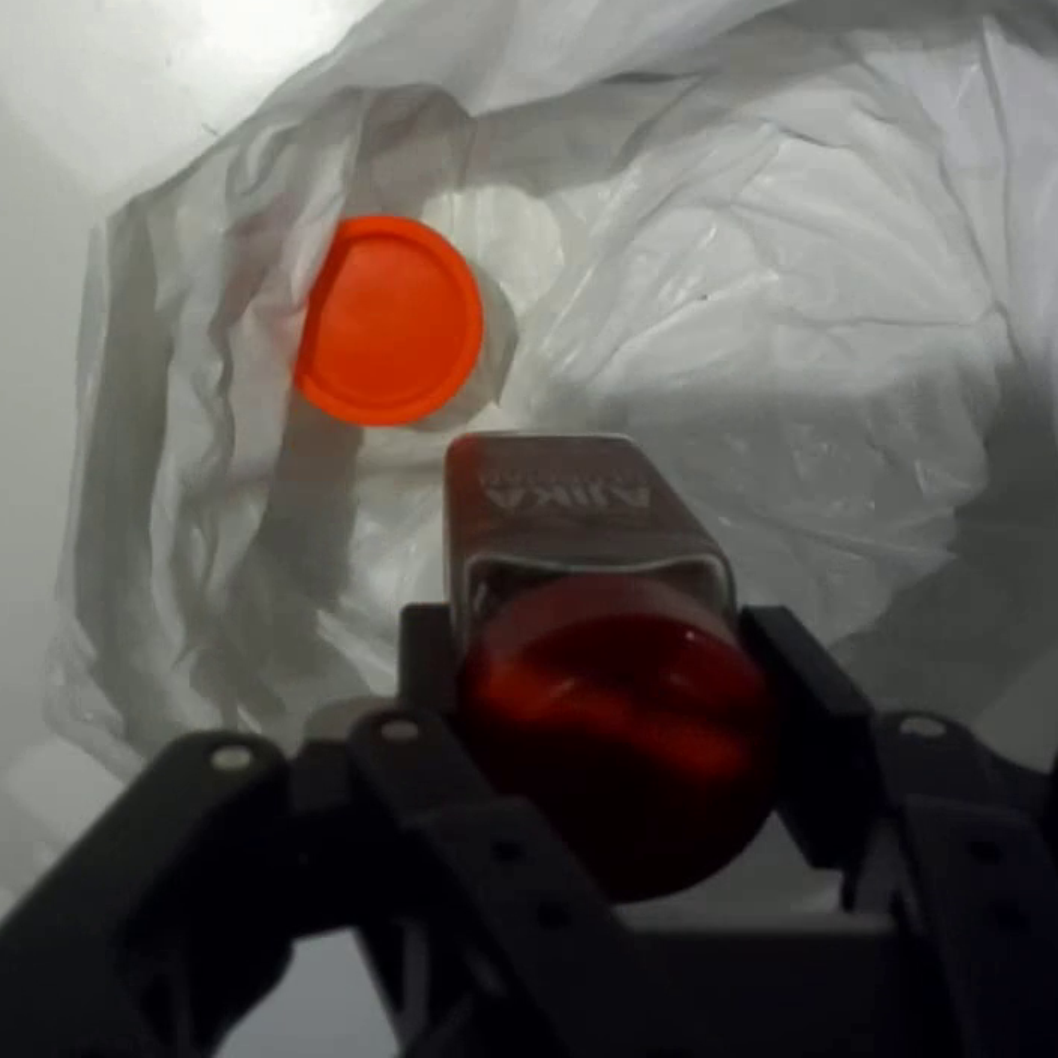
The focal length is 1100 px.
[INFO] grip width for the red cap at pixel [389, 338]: 0.042 m
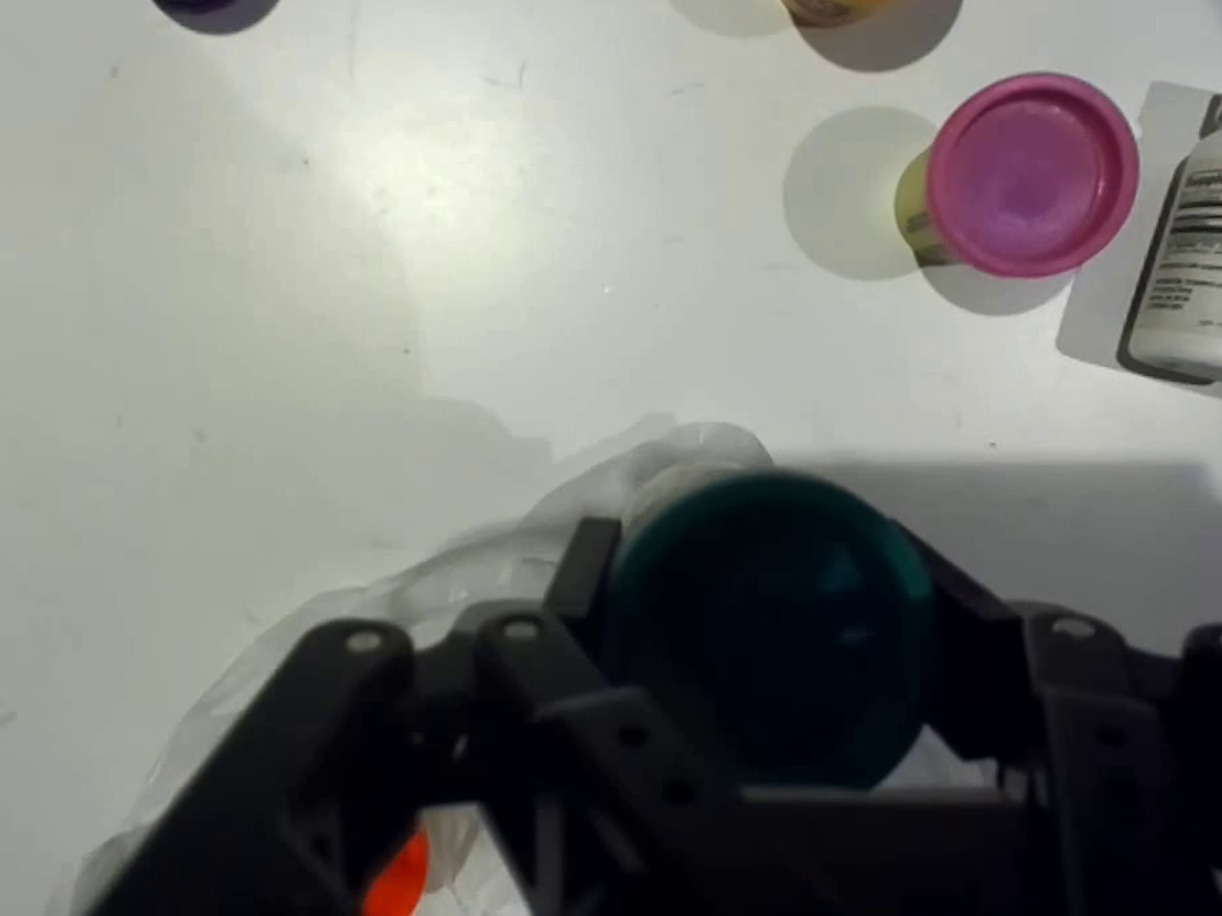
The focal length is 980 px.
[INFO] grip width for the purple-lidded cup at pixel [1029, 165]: 0.052 m
